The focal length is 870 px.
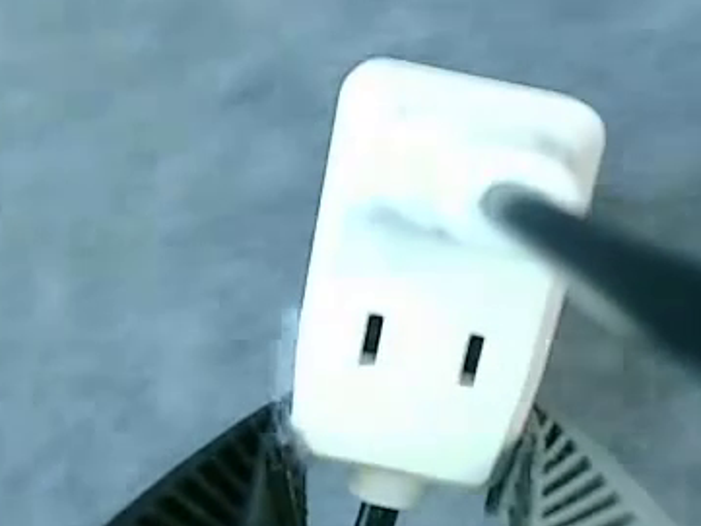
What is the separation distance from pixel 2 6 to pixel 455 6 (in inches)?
2.93

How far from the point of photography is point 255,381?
0.512 feet

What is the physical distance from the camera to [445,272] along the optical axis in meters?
0.105

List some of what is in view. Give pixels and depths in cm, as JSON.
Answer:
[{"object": "white outlet socket", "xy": [432, 292], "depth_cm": 10.6}]

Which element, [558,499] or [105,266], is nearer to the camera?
[558,499]

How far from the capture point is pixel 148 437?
16.4 cm

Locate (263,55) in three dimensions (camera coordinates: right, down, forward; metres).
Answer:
(-0.014, -0.033, 0.142)

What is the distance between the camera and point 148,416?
6.39 inches

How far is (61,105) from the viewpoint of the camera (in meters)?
0.151

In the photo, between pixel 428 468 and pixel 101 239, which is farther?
pixel 101 239

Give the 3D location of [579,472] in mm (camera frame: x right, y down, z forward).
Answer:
(29, 26, 108)

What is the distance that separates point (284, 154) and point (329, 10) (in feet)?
0.077

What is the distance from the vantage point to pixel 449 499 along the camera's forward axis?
15.4 centimetres

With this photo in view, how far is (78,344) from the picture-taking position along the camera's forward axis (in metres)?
0.162

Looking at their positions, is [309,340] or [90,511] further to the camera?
[90,511]

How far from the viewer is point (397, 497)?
0.389ft

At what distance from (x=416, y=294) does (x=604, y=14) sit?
5.5 cm

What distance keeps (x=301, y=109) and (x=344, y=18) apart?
16 mm
